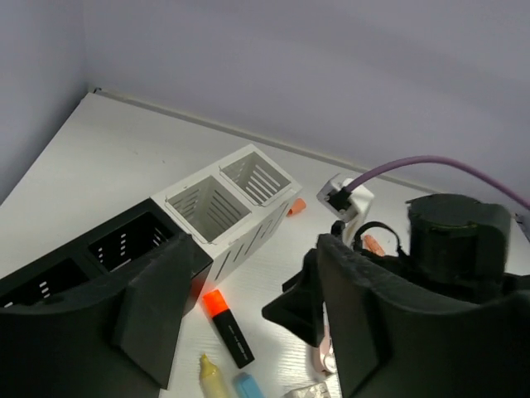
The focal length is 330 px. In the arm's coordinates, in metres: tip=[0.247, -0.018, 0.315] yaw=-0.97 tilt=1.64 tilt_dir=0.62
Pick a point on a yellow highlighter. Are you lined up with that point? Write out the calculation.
Yellow highlighter: at (212, 383)
Where the gripper would land if lowered straight down: (174, 395)
Error right in the picture ≈ 0.039 m
Error up in the picture ≈ 0.013 m
Picture right, in the arm's axes = (cos(yaw), sin(yaw)) = (cos(-0.97), sin(-0.97)) = (0.565, -0.825)
Picture up, in the arm's axes = (-sin(yaw), cos(yaw)) = (0.825, 0.565)
Move = error right × picture right + error up × picture up = 0.039 × (0.565, -0.825) + 0.013 × (0.825, 0.565) = (0.033, -0.025) m
Target = tip + move = (0.247, -0.018) + (0.033, -0.025) = (0.280, -0.043) m
Distance to move = √(0.033² + (-0.025)²) = 0.041 m
Lined up (within 0.02 m)? 0.041 ≥ 0.02, so no
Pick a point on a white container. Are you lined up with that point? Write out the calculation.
White container: at (234, 202)
Where the gripper would land if lowered straight down: (174, 395)
Error right in the picture ≈ 0.025 m
Error up in the picture ≈ 0.196 m
Picture right, in the arm's axes = (cos(yaw), sin(yaw)) = (cos(-0.97), sin(-0.97)) = (0.565, -0.825)
Picture up, in the arm's axes = (-sin(yaw), cos(yaw)) = (0.825, 0.565)
Move = error right × picture right + error up × picture up = 0.025 × (0.565, -0.825) + 0.196 × (0.825, 0.565) = (0.176, 0.090) m
Target = tip + move = (0.247, -0.018) + (0.176, 0.090) = (0.423, 0.072) m
Distance to move = √(0.176² + 0.090²) = 0.198 m
Lined up (within 0.02 m)? 0.198 ≥ 0.02, so no
